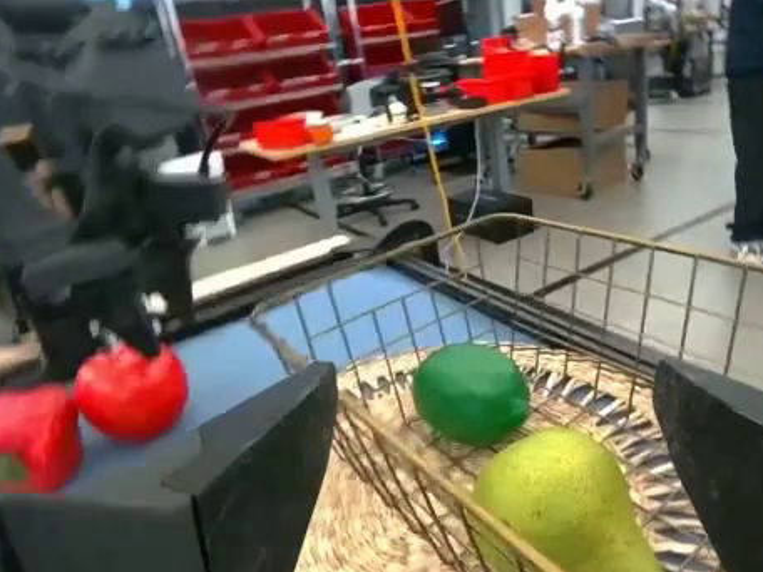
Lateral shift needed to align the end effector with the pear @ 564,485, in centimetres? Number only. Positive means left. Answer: -4.3
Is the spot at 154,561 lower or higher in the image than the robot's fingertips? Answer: lower
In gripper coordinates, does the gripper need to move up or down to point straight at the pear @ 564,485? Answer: down
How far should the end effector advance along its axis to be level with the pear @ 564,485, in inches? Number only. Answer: 3.7
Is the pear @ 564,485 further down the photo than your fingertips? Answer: yes
